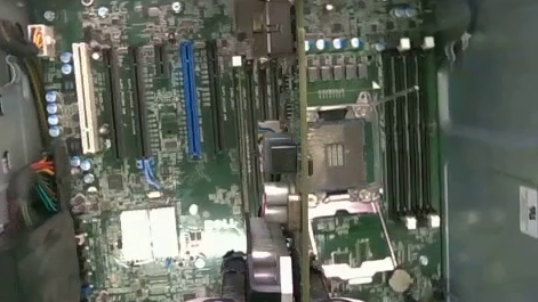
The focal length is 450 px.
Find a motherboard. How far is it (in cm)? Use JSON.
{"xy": [163, 105], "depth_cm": 36.4}
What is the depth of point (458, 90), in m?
0.352
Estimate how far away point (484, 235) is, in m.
0.324
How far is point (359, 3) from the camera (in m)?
0.367
